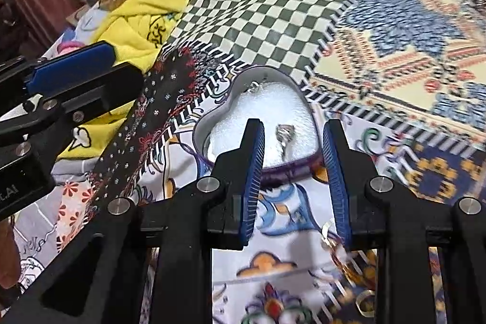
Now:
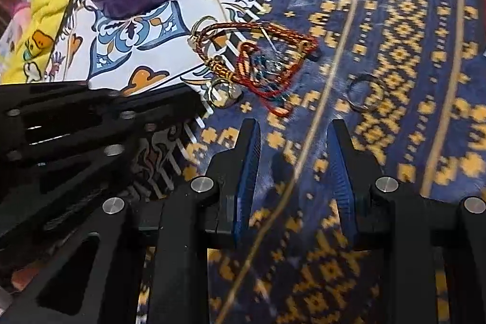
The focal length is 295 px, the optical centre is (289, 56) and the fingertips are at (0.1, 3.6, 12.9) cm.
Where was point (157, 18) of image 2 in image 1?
[284, 205]
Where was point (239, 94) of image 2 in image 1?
[366, 297]
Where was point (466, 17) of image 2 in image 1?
out of view
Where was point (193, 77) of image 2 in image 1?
[322, 274]
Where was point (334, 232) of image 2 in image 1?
out of view
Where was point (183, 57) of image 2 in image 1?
[311, 252]
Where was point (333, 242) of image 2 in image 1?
out of view
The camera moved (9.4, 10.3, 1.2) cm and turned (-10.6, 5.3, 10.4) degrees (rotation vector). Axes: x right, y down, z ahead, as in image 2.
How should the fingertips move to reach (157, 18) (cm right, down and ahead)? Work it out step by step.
Same point in image 1: (284, 205)
Lens distortion: too large to triangulate
Depth ≈ 20.8 cm
Right of the camera ≈ -10.0 cm
Down from the camera ≈ -2.9 cm
From the fingertips = (right, down, depth) - fingertips = (-10.0, -2.9, 20.8) - (0.1, 3.6, 12.9) = (-10.1, -6.5, 7.9) cm
Between the fingers? no
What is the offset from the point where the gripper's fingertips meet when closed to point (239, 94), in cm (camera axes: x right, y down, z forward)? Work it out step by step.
Same point in image 1: (366, 297)
Lens distortion: too large to triangulate
Depth ≈ 17.1 cm
Right of the camera = (x - centre x) * depth / focal length = (239 - 289) * 17.1 / 295 = -2.9 cm
Down from the camera = (y - centre y) * depth / focal length = (94 - 56) * 17.1 / 295 = 2.2 cm
From the fingertips = (right, down, depth) - fingertips = (-2.9, 2.2, 17.1) - (0.1, 3.6, 12.9) = (-3.0, -1.4, 4.2) cm
Between the fingers? no
